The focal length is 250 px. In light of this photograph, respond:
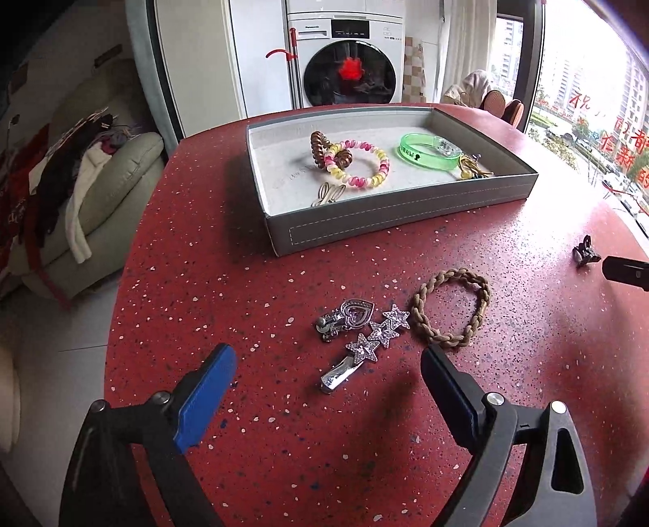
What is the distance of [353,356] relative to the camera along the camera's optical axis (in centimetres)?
12.2

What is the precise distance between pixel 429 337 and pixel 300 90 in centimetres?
112.5

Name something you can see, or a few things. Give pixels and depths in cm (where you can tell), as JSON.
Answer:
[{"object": "grey tray", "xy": [405, 213], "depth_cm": 17.3}, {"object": "washing machine", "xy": [349, 61]}, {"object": "gold clip", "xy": [328, 194], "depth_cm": 20.3}, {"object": "heart clip", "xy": [349, 314], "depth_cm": 13.6}, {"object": "star hair clip", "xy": [365, 346], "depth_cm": 12.1}, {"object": "braided brown hair tie", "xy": [450, 306]}]

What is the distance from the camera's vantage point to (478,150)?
10.28 inches

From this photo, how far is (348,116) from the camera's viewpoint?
0.955 feet

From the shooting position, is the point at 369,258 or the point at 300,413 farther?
the point at 369,258

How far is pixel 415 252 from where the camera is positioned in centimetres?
16.8

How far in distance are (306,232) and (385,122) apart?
10.60 inches

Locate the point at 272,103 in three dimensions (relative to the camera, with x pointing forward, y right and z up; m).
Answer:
(1.053, -0.285, 0.903)

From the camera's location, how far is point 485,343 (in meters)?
0.124

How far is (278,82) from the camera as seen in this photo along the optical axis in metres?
0.965

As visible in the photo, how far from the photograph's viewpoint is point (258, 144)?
28.2 centimetres

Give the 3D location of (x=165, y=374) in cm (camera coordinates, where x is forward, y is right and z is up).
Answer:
(12.2, -10.0, -6.0)

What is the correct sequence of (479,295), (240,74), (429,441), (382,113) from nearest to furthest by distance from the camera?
(429,441), (479,295), (382,113), (240,74)

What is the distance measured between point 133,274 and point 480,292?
27.6 cm

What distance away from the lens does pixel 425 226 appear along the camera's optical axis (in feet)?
0.606

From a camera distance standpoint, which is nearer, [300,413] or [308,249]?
[300,413]

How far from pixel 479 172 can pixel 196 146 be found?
419mm
